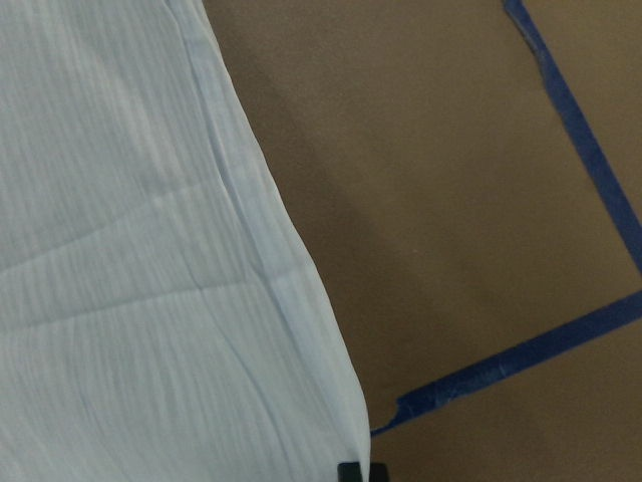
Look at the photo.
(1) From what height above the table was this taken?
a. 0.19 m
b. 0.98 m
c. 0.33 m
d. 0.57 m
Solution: a
